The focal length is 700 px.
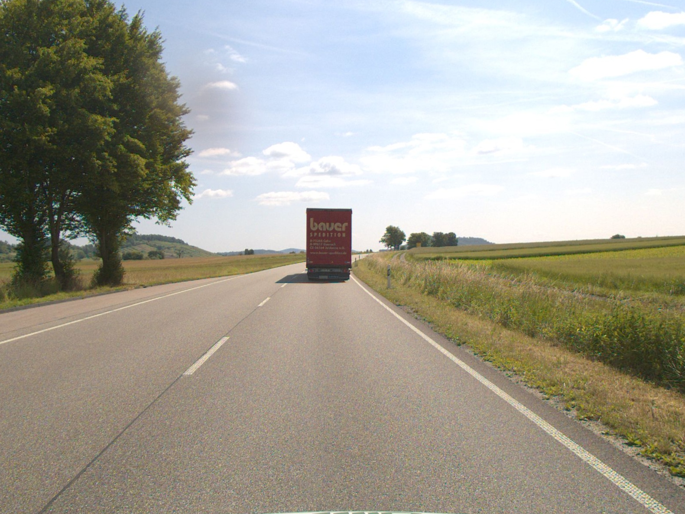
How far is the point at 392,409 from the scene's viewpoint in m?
7.01

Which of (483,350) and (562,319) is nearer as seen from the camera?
(483,350)

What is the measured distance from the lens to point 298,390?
8009mm

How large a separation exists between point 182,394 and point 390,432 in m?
2.65

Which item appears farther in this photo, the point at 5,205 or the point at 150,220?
the point at 150,220

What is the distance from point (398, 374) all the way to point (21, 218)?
959 inches

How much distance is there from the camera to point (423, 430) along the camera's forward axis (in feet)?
20.3

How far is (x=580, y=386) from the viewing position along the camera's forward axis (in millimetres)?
8370

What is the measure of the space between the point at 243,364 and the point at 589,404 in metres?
4.66

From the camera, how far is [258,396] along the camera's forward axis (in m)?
7.54

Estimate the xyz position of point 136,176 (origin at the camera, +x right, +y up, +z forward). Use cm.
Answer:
(-903, 337, 3047)

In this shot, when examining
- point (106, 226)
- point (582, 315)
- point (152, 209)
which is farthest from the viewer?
point (152, 209)

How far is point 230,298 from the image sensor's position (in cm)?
2483

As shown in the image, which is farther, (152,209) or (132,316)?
(152,209)

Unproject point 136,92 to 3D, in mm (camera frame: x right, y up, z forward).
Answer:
(-9096, 6931, 30650)

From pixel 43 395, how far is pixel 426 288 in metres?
22.3

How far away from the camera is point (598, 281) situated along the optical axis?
100 feet

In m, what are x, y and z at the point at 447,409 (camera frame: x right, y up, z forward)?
(1.05, -1.46, 7.04)

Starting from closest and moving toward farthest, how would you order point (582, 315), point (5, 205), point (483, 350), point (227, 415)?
point (227, 415) → point (483, 350) → point (582, 315) → point (5, 205)

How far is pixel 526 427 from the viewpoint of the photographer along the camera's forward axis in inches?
253

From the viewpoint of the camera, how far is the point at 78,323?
51.9 feet

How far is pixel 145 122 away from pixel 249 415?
26.4m

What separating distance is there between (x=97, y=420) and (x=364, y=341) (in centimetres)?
665
